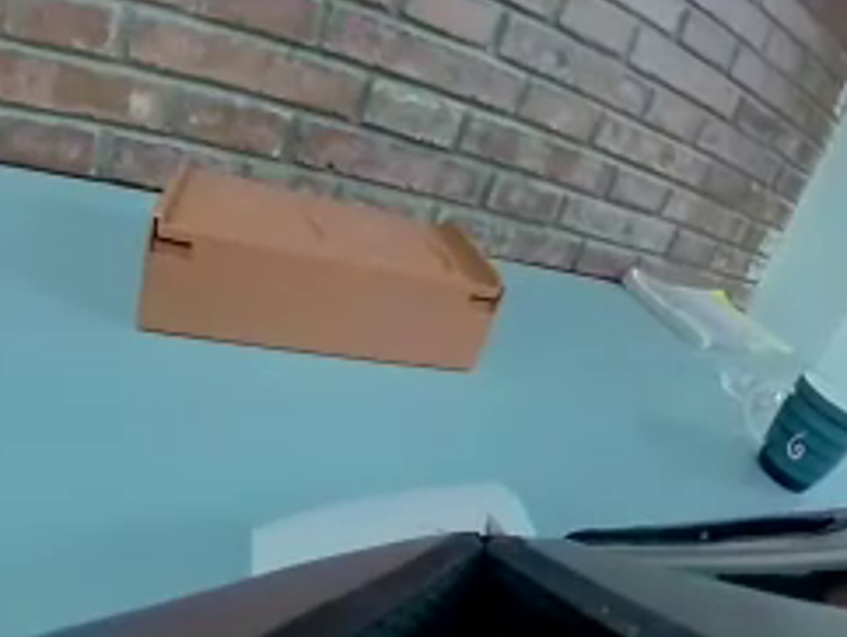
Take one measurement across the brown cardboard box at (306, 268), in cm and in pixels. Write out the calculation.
Physical size: about 23.0 cm
Edges: (148, 246), (498, 296)
Apparent size = sqrt((498 - 148)^2 + (296 - 246)^2) = 354 px
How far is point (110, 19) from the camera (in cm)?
38.9
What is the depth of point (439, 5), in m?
0.501
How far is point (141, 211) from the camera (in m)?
0.436
